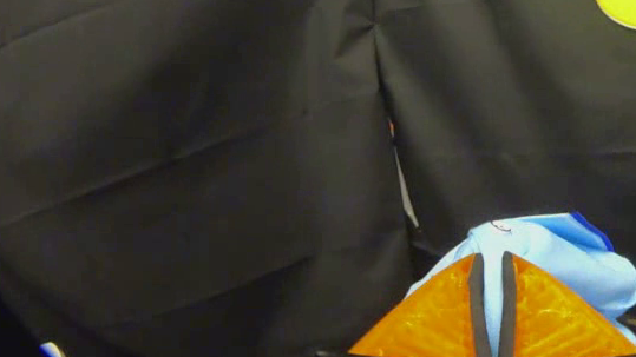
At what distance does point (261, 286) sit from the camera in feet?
3.044

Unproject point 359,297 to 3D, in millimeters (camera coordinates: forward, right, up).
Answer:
(964, 77, -348)

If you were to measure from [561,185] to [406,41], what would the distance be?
0.521m

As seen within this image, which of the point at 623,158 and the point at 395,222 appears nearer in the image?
the point at 623,158

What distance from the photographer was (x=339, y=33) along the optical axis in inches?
33.47

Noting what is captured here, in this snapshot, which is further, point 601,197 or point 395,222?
point 395,222

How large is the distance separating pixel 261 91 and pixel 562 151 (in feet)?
2.180

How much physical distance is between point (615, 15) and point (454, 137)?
47.0cm

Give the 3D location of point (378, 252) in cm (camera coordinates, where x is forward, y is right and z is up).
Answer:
(95.3, 13.7, -21.1)

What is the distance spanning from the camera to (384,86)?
894mm

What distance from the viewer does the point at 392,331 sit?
10.1 centimetres

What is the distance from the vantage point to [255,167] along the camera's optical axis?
2.795 ft

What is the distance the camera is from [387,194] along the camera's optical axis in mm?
931

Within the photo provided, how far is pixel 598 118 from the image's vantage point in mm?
607

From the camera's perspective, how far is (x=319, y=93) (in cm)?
86.5

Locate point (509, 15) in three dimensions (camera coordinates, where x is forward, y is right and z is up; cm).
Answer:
(65.3, 37.2, 38.5)

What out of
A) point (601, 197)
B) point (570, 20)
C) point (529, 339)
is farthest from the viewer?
point (601, 197)

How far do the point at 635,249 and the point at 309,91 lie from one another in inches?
33.45

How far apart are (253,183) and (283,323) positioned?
1.421 ft

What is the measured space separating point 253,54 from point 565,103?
0.676m

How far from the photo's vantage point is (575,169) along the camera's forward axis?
2.236 feet

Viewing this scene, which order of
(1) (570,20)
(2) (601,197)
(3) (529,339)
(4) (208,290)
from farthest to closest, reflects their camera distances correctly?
1. (4) (208,290)
2. (2) (601,197)
3. (1) (570,20)
4. (3) (529,339)

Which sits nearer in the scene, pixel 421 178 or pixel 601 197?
pixel 601 197
